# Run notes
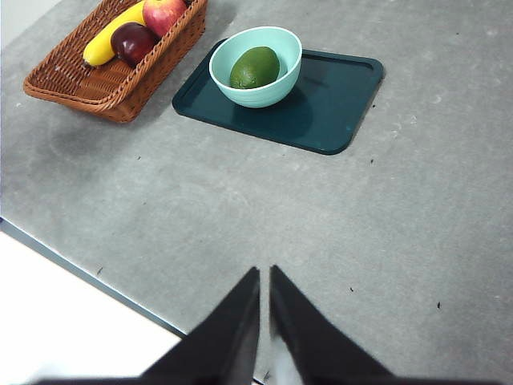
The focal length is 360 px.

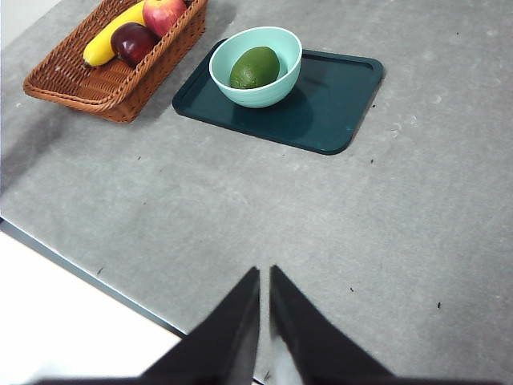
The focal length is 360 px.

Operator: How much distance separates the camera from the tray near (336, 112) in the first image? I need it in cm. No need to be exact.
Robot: around 45 cm
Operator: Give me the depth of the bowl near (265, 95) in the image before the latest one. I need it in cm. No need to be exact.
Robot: around 43 cm
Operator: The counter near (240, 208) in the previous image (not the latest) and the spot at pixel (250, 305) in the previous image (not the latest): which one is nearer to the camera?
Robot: the spot at pixel (250, 305) in the previous image (not the latest)
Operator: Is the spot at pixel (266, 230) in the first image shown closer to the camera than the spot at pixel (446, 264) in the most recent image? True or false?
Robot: false
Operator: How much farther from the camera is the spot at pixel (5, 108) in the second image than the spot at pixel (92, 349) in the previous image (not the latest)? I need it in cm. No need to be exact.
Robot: 25 cm
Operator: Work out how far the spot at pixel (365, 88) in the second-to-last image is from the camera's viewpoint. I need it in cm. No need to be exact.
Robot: around 47 cm
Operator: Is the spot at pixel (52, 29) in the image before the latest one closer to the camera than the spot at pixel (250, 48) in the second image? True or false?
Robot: false
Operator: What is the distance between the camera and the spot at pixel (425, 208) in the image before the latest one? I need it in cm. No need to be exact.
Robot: around 37 cm
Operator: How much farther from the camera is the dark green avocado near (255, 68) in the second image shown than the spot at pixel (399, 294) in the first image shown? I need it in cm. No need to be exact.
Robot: 12 cm
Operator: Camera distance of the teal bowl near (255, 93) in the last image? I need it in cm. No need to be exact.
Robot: around 43 cm
